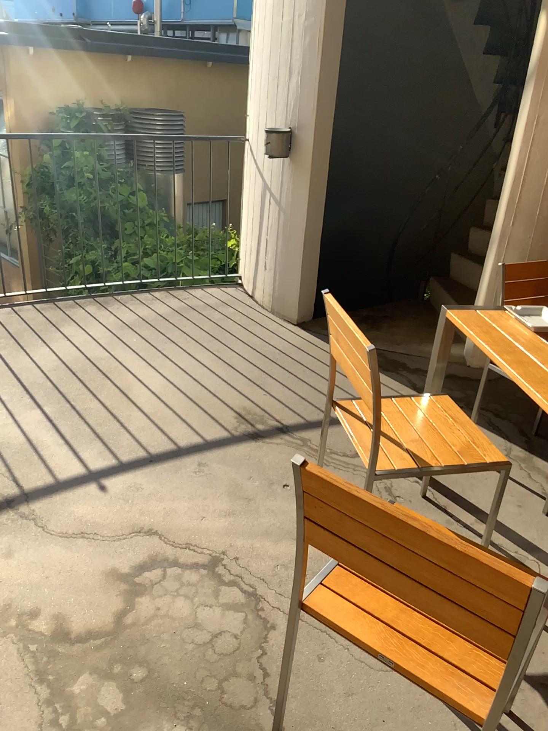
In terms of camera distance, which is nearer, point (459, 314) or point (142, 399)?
point (459, 314)

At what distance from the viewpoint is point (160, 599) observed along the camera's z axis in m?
1.85

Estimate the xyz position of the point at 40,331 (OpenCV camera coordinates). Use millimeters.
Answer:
(-1378, -188, 3576)

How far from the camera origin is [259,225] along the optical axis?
4.12 m

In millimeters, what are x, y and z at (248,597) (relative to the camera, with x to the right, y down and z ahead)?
(-83, 719, 1880)

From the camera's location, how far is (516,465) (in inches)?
106

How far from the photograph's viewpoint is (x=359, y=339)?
6.51 feet

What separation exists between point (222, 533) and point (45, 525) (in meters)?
0.61

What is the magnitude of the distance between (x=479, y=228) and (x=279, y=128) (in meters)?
1.73

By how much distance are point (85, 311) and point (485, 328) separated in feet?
8.68

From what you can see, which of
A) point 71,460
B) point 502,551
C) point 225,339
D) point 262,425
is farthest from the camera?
point 225,339

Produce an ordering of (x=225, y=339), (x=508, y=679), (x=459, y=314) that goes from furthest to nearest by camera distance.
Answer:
(x=225, y=339) → (x=459, y=314) → (x=508, y=679)

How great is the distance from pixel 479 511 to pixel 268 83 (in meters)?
2.75

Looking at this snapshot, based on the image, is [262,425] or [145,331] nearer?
[262,425]

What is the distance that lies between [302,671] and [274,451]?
1071mm

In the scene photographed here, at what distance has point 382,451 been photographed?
6.18 ft

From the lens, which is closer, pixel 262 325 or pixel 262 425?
pixel 262 425

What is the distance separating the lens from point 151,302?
4094mm

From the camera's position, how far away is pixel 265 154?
153 inches

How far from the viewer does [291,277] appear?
3.85 metres

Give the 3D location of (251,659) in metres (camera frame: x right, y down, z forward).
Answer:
(-0.07, 0.82, 1.69)

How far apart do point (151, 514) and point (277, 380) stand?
3.93 ft

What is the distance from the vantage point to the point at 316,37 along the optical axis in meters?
3.29
